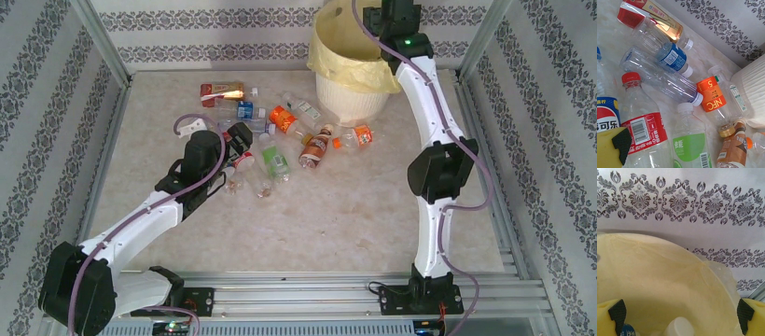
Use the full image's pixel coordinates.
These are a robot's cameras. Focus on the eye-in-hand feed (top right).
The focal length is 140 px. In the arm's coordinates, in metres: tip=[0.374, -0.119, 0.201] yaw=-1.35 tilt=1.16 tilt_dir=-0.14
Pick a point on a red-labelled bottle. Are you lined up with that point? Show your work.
Red-labelled bottle: pixel (645, 131)
Where the gripper would land if lowered vertically: (633, 153)
Error right in the picture ~ 0.006 m
Error up in the picture ~ 0.028 m
Picture right, in the arm's axes = (cos(yaw), sin(yaw)) = (cos(-1.35), sin(-1.35)) = (0.219, -0.976)
Picture up, in the arm's axes = (-sin(yaw), cos(yaw)) = (0.976, 0.219)
Move = error right * picture right + error up * picture up = 0.006 * (0.219, -0.976) + 0.028 * (0.976, 0.219) = (0.029, 0.000) m
New position = tip + move = (0.374, -0.119) + (0.029, 0.000) = (0.403, -0.119) m
Length of the move = sqrt(0.029**2 + 0.000**2) = 0.029 m
Lined up (within 0.02 m)? 0.029 >= 0.02, so no
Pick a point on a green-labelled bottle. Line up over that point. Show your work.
Green-labelled bottle: pixel (690, 147)
Where the gripper would land if lowered vertically: (633, 153)
Error right in the picture ~ 0.090 m
Error up in the picture ~ 0.017 m
Picture right, in the arm's axes = (cos(yaw), sin(yaw)) = (cos(-1.35), sin(-1.35)) = (0.219, -0.976)
Picture up, in the arm's axes = (-sin(yaw), cos(yaw)) = (0.976, 0.219)
Move = error right * picture right + error up * picture up = 0.090 * (0.219, -0.976) + 0.017 * (0.976, 0.219) = (0.036, -0.084) m
New position = tip + move = (0.374, -0.119) + (0.036, -0.084) = (0.410, -0.203) m
Length of the move = sqrt(0.036**2 + (-0.084)**2) = 0.091 m
Lined up before moving (within 0.02 m)? 0.091 >= 0.02, so no
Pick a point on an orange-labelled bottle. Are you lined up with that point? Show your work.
Orange-labelled bottle: pixel (711, 94)
Where the gripper would land if lowered vertically: (633, 153)
Error right in the picture ~ 0.143 m
Error up in the picture ~ 0.136 m
Picture right, in the arm's axes = (cos(yaw), sin(yaw)) = (cos(-1.35), sin(-1.35)) = (0.219, -0.976)
Picture up, in the arm's axes = (-sin(yaw), cos(yaw)) = (0.976, 0.219)
Move = error right * picture right + error up * picture up = 0.143 * (0.219, -0.976) + 0.136 * (0.976, 0.219) = (0.164, -0.110) m
New position = tip + move = (0.374, -0.119) + (0.164, -0.110) = (0.538, -0.229) m
Length of the move = sqrt(0.164**2 + (-0.110)**2) = 0.197 m
Lined up (within 0.02 m)? 0.197 >= 0.02, so no
